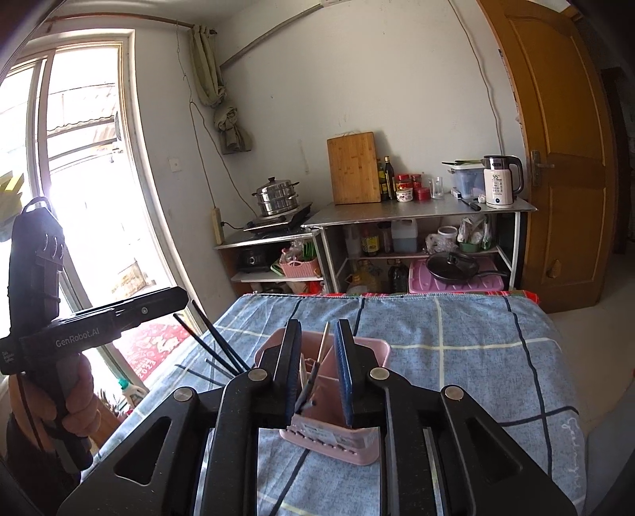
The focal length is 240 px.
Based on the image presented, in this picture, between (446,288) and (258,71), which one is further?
(258,71)

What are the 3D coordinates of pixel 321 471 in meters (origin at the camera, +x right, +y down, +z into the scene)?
(0.007, 0.258, 0.228)

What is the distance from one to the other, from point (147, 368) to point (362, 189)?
2038 mm

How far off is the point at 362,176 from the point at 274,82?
0.945 m

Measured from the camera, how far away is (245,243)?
1404 mm

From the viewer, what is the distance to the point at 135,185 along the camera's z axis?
1.100m

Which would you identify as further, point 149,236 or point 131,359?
point 131,359

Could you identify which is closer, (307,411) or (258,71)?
(307,411)

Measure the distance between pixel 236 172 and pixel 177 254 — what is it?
774mm

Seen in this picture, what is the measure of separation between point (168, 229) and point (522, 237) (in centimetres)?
195.5

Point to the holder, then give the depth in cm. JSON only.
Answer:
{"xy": [333, 432], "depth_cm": 20.5}

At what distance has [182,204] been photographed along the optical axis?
128.4cm

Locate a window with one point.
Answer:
[79,178]

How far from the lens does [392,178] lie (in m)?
1.368

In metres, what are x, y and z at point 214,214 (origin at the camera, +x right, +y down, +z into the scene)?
(-0.650, -0.337, 1.452)

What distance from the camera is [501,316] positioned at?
367mm

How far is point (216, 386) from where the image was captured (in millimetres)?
402

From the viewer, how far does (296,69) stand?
4.138 feet

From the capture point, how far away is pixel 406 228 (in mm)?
1379
